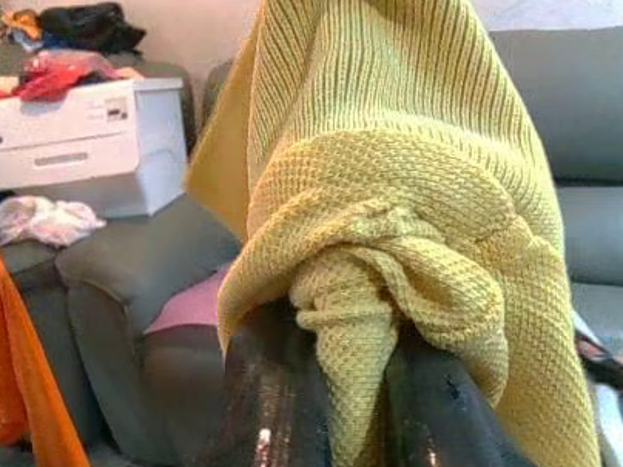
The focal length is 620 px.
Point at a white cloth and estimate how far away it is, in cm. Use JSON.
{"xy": [25, 218], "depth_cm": 125.7}
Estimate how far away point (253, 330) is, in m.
0.080
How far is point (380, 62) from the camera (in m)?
0.102
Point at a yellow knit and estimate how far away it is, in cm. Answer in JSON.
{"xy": [372, 157], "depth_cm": 8.1}
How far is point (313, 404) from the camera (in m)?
0.066
